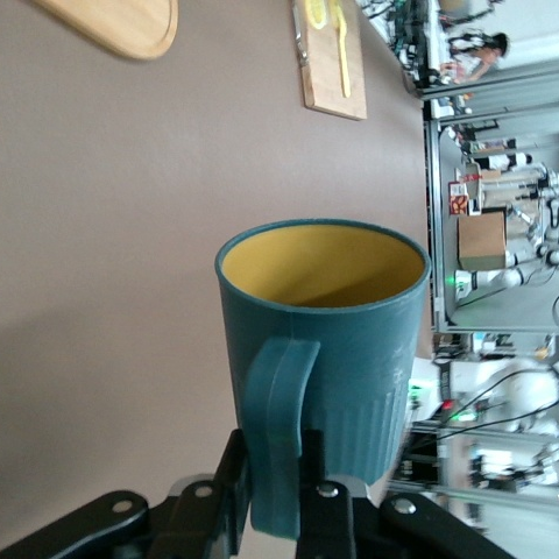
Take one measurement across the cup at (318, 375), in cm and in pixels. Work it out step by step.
Real size ≈ 6.5 cm
Opposite edges: (233, 387), (412, 362)
Size in pixels = √((412 − 233)² + (387 − 362)²) = 181 px
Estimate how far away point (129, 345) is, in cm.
37.2
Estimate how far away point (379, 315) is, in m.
0.134
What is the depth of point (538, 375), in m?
1.249
